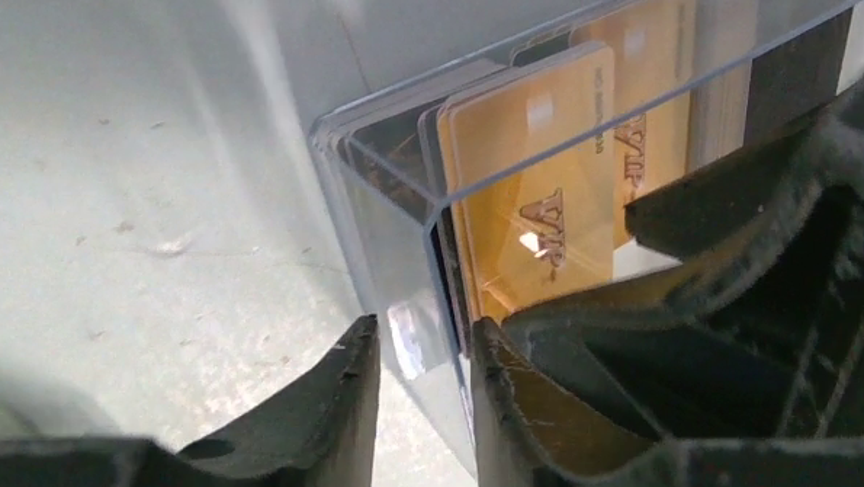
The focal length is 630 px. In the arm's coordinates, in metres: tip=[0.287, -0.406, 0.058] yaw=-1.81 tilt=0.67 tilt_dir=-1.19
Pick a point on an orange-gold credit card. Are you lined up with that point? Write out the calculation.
Orange-gold credit card: pixel (536, 223)
Going straight down, the gripper lands at: (337, 252)
Gap right in the image ~ 0.052 m
Gap up in the image ~ 0.006 m
Image right, in the arm's axes = (cos(yaw), sin(yaw)) = (cos(-1.81), sin(-1.81)) = (-0.237, -0.972)
Image up, in the arm's axes = (-sin(yaw), cos(yaw)) = (0.972, -0.237)
Move = gap right * image right + gap up * image up = 0.052 * (-0.237, -0.972) + 0.006 * (0.972, -0.237) = (-0.006, -0.052) m
Target = tip + move = (0.287, -0.406) + (-0.006, -0.052) = (0.281, -0.458) m
Length of the move = sqrt((-0.006)**2 + (-0.052)**2) = 0.052 m
Lined up (within 0.02 m)? 0.052 >= 0.02, so no
